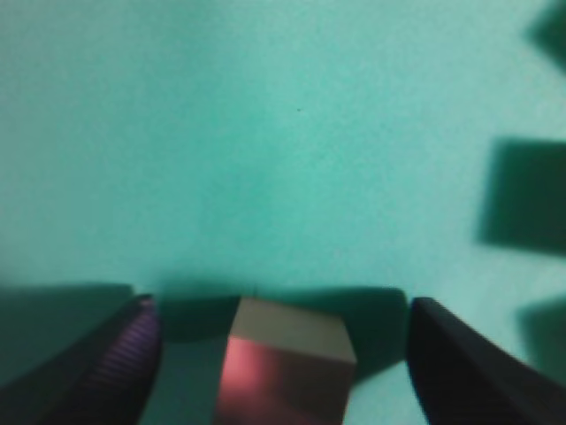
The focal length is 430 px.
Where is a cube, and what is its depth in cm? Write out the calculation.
Position in the image: (289, 360)
Endpoints: (225, 359), (350, 384)
Span in pixels = sqrt((350 - 225)^2 + (384 - 359)^2) = 127 px
True span ≈ 2.9 cm
Depth = focal length * true span / span in pixels = 430 * 2.9 / 127 = 9.8 cm
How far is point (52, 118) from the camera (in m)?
0.127
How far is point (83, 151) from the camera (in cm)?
12.8
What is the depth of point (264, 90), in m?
0.124
